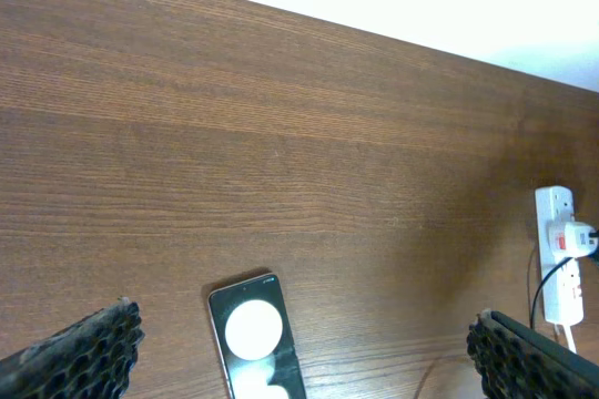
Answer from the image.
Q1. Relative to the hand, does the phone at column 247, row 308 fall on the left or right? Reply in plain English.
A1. Relative to the gripper, the phone at column 247, row 308 is on the left.

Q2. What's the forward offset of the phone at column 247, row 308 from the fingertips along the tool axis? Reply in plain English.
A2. The forward distance from the fingertips along the tool axis to the phone at column 247, row 308 is 19.6 cm.

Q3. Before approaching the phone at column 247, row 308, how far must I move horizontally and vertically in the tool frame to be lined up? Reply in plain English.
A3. In gripper coordinates, pointing the fingers straight at the phone at column 247, row 308 calls for a shift of 6.3 cm left and 17.6 cm down.

